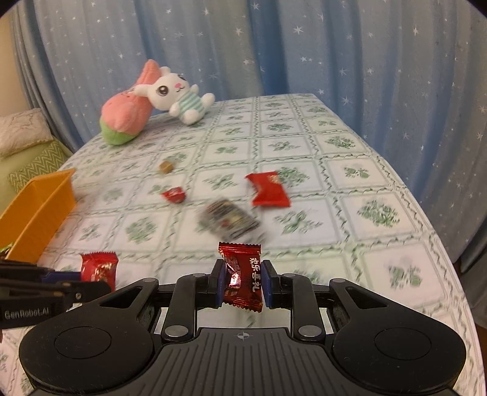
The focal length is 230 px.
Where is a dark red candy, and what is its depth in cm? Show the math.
Location: (242, 280)
Opposite edges: (239, 243), (241, 308)
Apparent size = sqrt((241 - 239)**2 + (308 - 243)**2) = 65 px
Physical size ~ 4.2 cm
Distance from the camera = focal length * physical size / apparent size = 230 * 4.2 / 65 = 14.9 cm
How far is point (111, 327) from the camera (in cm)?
5.2
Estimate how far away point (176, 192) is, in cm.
30.5
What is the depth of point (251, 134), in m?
0.440
